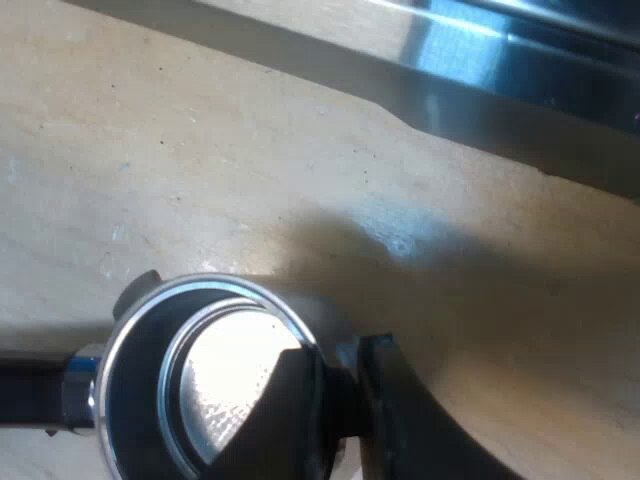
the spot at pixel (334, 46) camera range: 0.126 metres
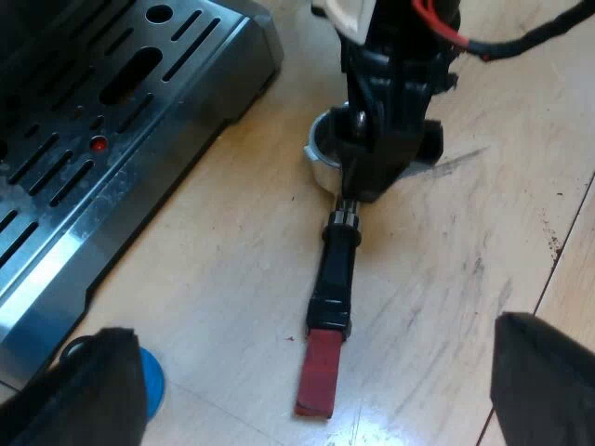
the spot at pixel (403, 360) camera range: 0.343 metres
